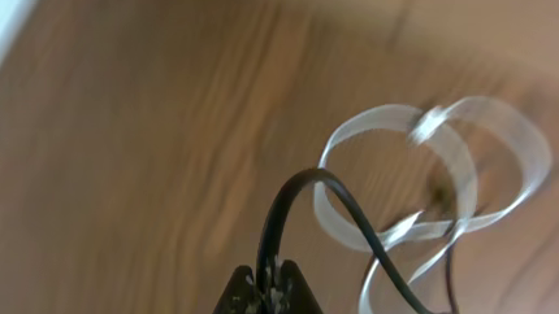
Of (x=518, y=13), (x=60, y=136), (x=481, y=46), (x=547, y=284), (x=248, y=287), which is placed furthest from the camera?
(x=60, y=136)

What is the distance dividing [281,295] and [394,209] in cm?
31.1

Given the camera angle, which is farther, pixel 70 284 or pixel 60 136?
pixel 60 136

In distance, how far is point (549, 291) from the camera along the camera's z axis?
0.343 meters

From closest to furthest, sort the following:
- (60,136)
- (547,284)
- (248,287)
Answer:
(248,287), (547,284), (60,136)

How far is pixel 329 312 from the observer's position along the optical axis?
368 mm

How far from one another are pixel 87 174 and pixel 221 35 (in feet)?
0.653

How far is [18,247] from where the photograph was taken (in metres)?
0.428

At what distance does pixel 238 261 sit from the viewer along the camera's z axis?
1.270ft

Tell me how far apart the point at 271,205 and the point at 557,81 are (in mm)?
266

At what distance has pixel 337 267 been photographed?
372 mm

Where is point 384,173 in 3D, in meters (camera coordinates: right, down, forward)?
(0.092, 0.014, 0.378)

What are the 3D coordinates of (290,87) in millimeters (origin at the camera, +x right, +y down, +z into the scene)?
(10, -66, 404)

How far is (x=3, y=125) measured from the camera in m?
0.454

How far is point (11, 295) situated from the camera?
421 millimetres

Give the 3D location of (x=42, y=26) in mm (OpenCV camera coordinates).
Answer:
(-272, -150, 464)

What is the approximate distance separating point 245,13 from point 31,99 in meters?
0.256

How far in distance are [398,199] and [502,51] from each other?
0.511 feet

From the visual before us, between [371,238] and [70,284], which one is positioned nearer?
[371,238]

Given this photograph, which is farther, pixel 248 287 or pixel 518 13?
pixel 518 13

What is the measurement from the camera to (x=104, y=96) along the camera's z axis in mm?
437

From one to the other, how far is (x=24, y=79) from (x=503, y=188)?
498 millimetres

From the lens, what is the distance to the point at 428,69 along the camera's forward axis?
0.385 metres
